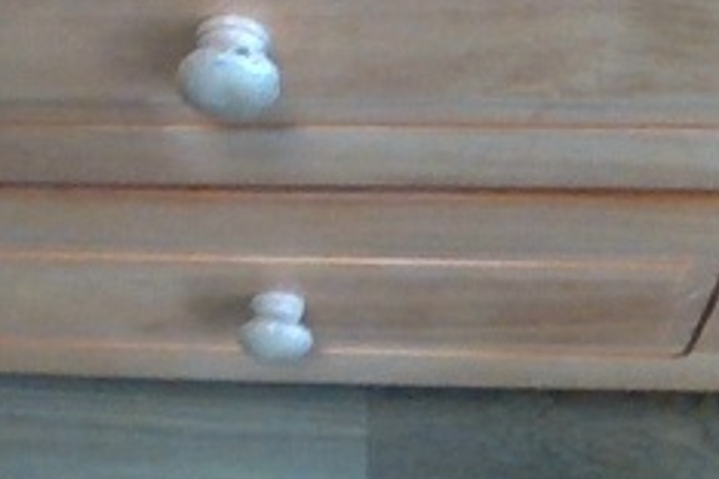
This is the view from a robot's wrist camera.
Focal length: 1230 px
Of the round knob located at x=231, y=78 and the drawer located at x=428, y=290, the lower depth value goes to the round knob.
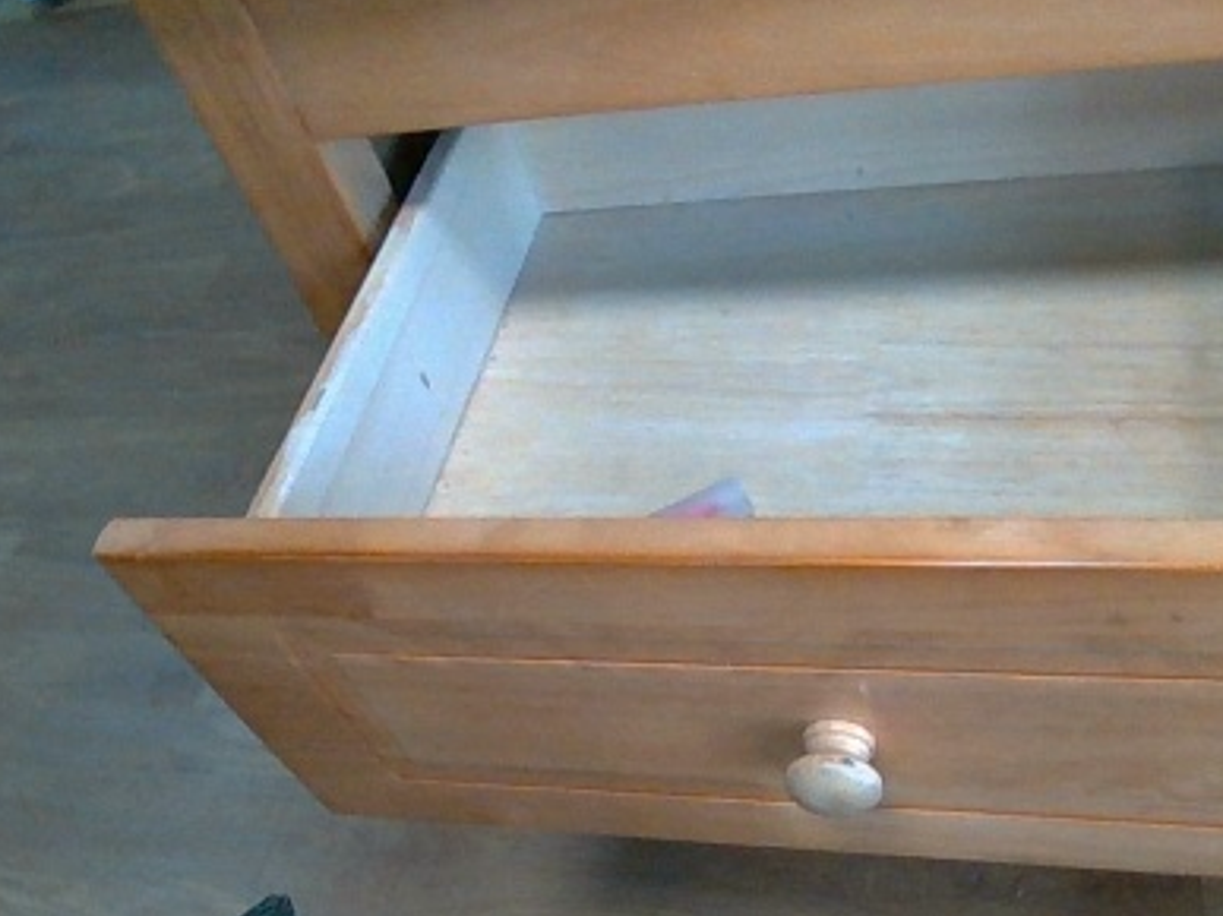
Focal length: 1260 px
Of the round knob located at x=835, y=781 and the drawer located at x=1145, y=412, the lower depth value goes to the round knob.
